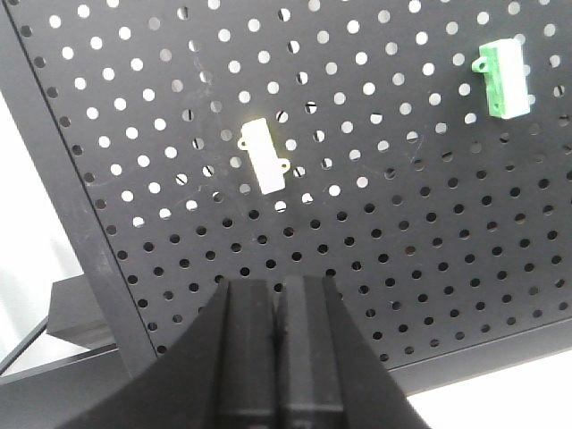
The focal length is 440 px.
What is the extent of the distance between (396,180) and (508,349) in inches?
5.33

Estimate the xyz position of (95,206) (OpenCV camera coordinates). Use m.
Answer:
(-0.097, 0.006, 0.236)

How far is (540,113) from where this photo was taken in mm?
231

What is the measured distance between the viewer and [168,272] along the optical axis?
0.250 m

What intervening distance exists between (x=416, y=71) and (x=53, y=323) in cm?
28.5

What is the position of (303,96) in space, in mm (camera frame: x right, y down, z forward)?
(13, -49, 221)

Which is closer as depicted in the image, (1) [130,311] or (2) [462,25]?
(2) [462,25]

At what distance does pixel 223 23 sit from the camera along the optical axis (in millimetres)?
214

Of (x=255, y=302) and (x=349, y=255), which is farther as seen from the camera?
(x=349, y=255)

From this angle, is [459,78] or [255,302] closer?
[255,302]

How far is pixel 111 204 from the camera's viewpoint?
235mm

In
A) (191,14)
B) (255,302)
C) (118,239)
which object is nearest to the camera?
(255,302)

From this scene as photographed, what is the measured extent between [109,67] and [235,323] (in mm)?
171

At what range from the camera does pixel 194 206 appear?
24.1 centimetres

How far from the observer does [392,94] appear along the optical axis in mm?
224

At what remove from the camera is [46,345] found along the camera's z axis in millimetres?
942

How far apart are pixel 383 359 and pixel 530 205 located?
0.416ft

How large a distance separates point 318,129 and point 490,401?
0.208 m

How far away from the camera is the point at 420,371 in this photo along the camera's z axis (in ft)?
0.901

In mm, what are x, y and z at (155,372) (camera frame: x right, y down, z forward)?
(-20, 29, 73)

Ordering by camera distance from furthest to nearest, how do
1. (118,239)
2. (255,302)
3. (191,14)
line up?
(118,239) > (191,14) > (255,302)

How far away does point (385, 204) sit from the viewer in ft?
0.782

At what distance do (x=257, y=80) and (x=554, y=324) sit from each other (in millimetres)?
231
